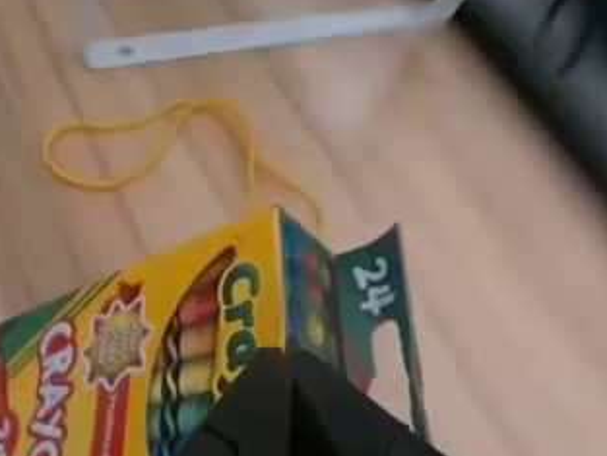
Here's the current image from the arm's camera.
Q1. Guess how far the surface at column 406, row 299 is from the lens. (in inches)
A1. 5.3

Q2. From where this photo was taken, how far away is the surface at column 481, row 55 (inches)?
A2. 14.3

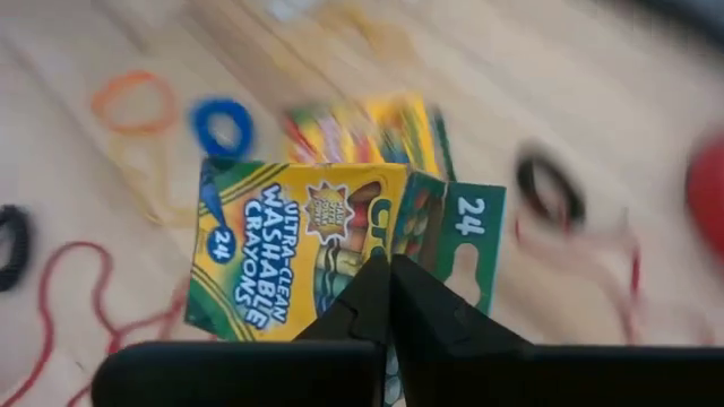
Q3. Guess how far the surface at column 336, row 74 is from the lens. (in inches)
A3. 11.5

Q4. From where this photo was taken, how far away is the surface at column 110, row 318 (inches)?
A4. 9.1

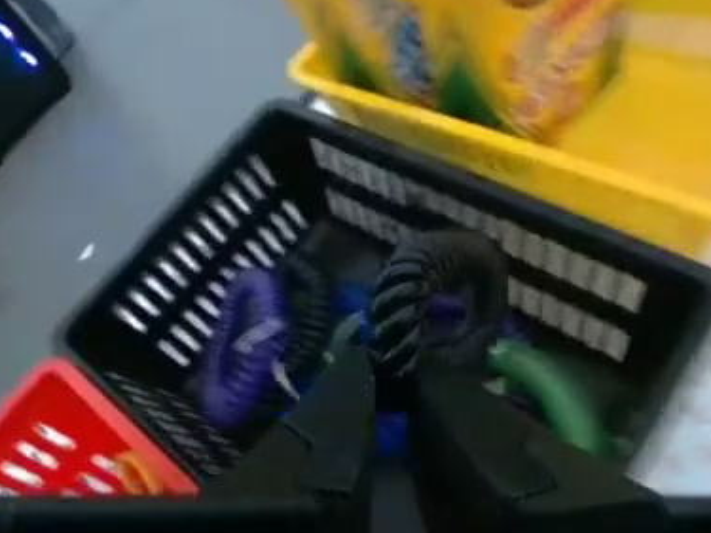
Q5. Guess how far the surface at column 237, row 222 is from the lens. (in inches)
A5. 8.7

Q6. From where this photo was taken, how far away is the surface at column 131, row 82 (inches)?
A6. 85.6

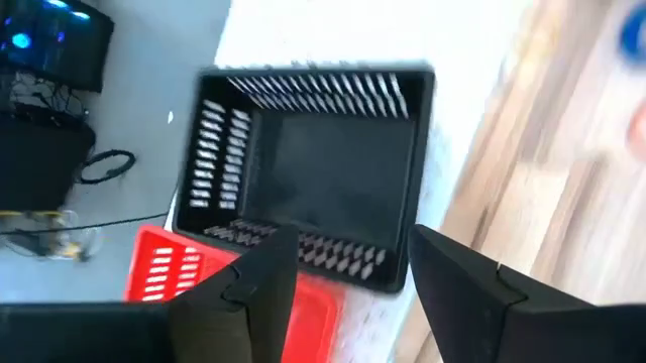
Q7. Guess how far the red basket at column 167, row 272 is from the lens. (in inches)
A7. 9.7

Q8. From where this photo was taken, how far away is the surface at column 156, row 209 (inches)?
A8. 68.4

